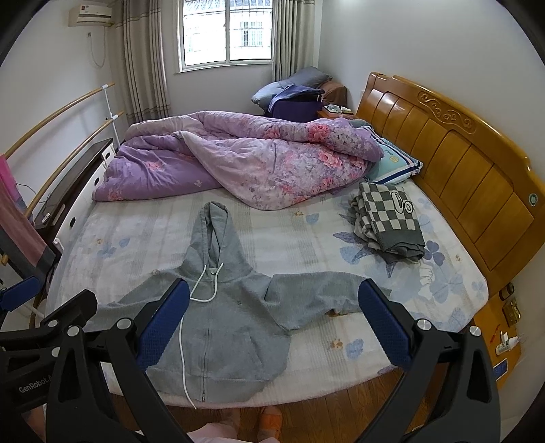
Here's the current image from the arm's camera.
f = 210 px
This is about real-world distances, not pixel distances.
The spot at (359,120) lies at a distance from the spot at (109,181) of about 59.2 inches.
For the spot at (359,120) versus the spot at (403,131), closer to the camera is the spot at (403,131).
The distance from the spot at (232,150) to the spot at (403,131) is 36.4 inches.
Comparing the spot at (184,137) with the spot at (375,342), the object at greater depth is the spot at (184,137).
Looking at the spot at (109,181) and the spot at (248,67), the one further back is the spot at (248,67).
